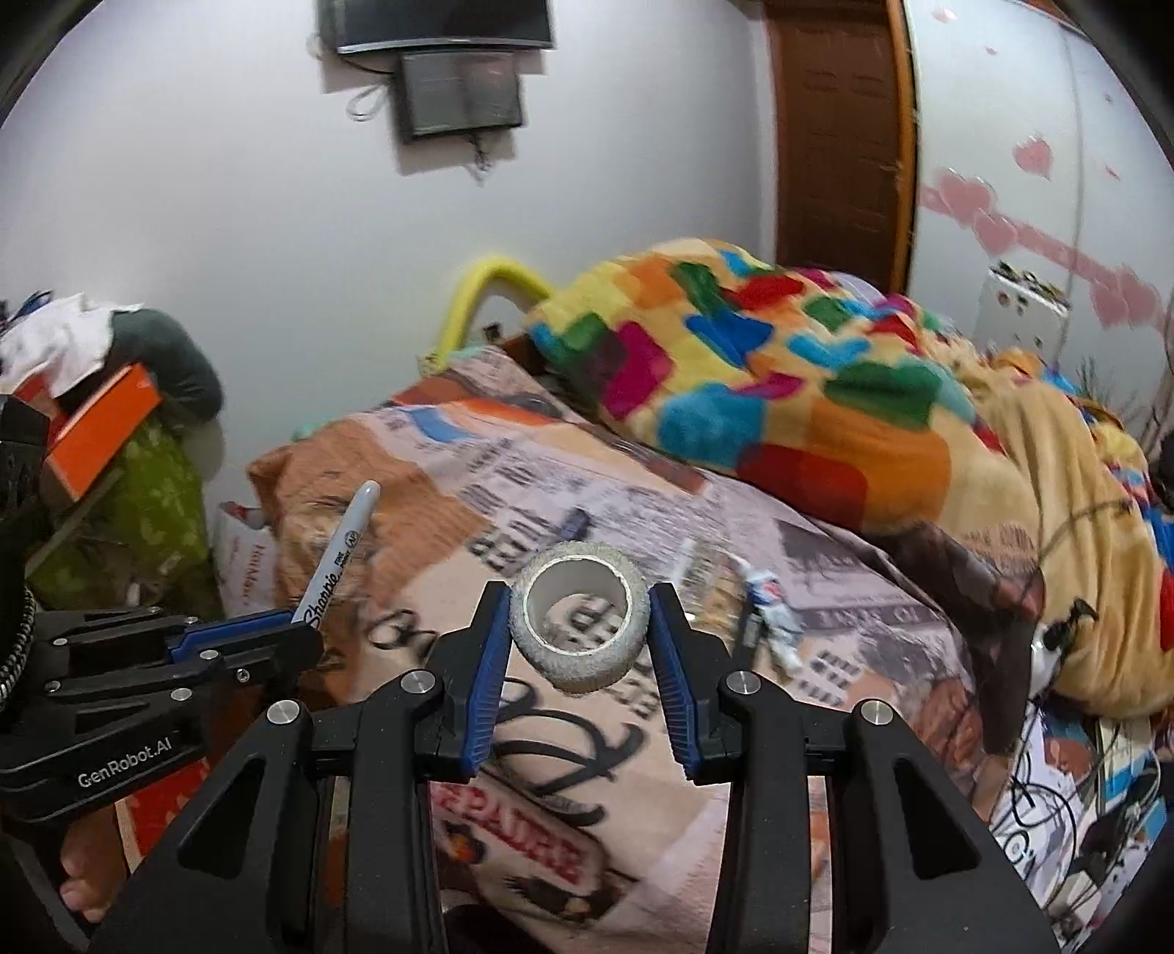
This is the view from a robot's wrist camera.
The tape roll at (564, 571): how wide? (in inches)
1.5 in
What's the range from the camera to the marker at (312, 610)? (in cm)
15.3 cm
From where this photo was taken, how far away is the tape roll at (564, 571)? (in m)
0.122 m
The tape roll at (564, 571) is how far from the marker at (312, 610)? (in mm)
108 mm
